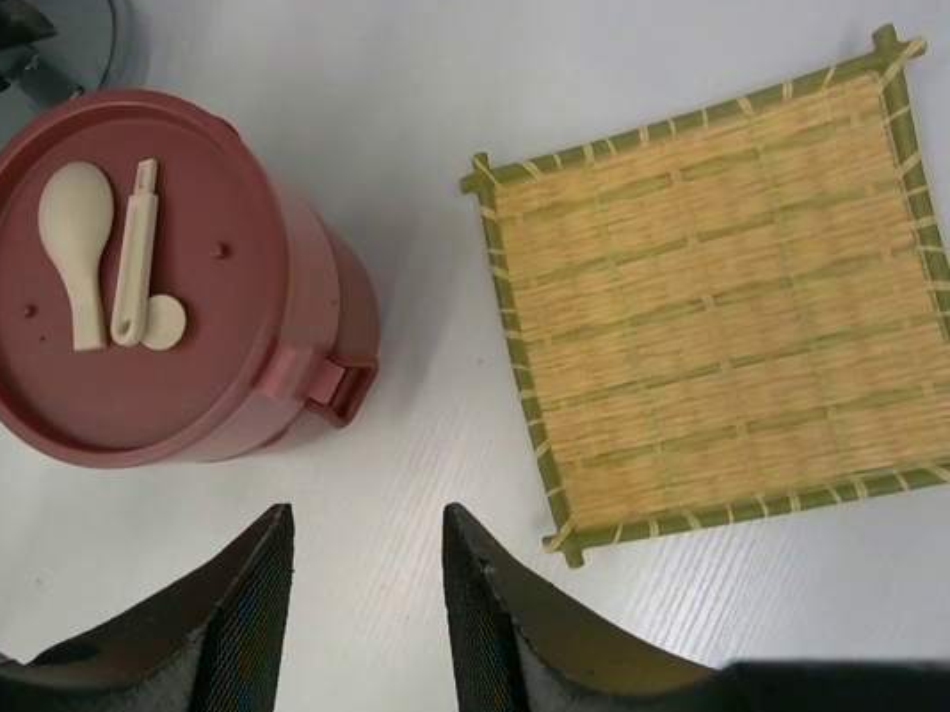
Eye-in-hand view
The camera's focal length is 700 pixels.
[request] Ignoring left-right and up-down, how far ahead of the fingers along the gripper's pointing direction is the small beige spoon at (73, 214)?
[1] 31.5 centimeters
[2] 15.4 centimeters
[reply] 2
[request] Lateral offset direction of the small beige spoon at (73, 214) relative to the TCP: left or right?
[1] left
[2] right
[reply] 1
